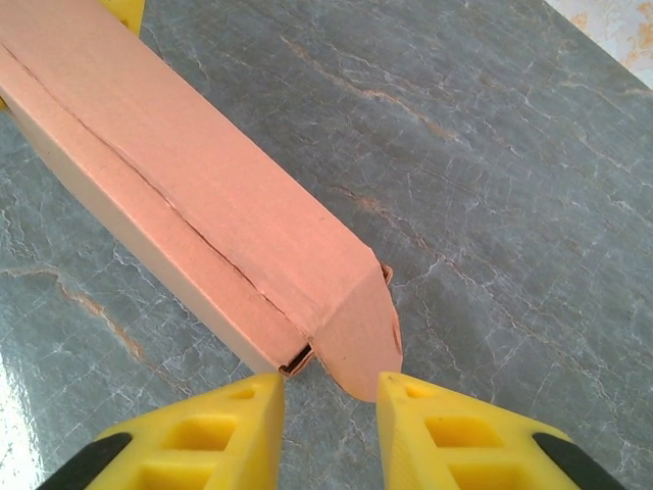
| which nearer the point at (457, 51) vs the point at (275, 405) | point at (275, 405) |
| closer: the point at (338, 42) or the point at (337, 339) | point at (337, 339) |
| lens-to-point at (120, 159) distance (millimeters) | 102 |
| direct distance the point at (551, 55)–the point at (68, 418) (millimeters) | 491 |
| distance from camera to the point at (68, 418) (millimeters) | 192 |
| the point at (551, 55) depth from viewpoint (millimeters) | 400 |
